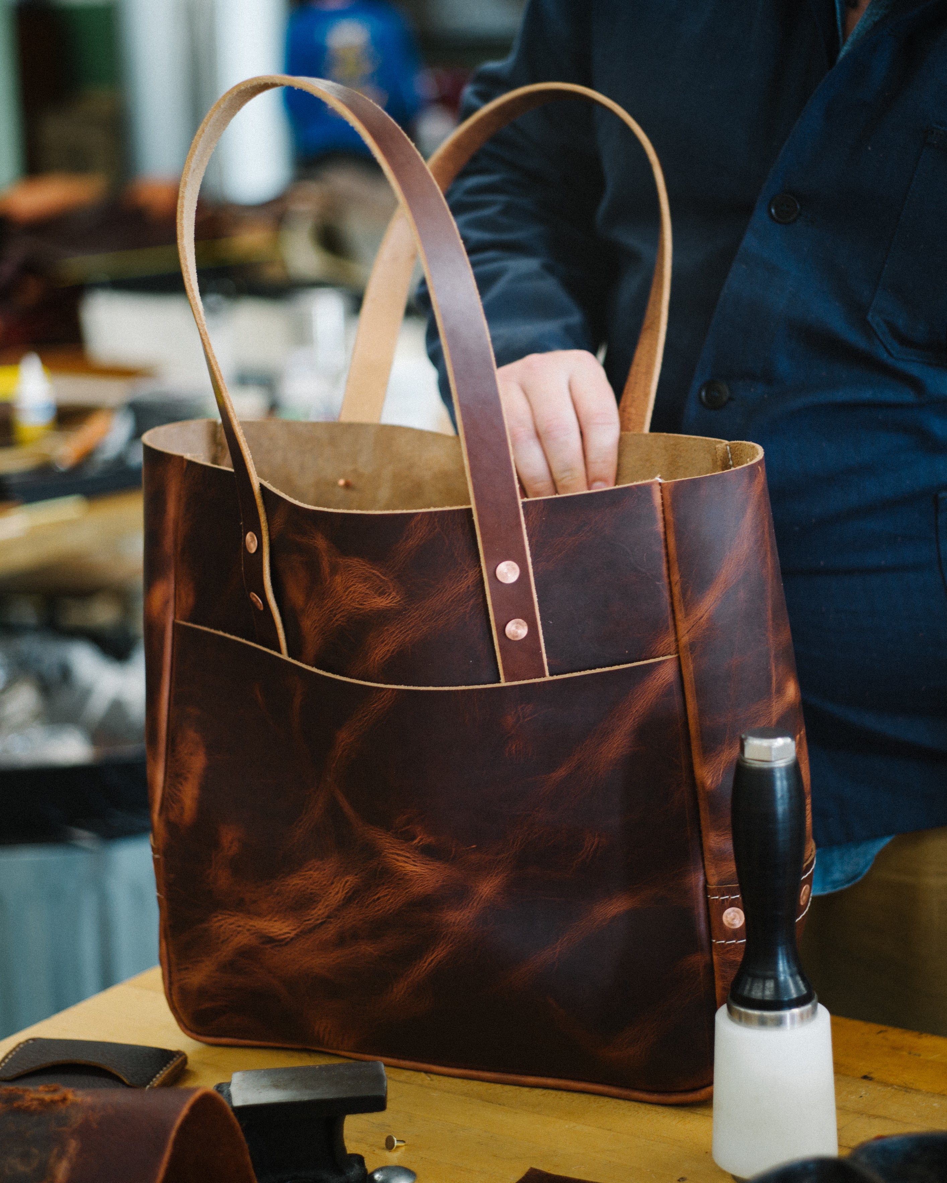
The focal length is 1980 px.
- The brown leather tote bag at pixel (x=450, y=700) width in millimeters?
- 395mm
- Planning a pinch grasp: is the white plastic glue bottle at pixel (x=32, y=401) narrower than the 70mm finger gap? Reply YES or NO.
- YES
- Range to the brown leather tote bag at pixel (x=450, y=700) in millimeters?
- 1186mm
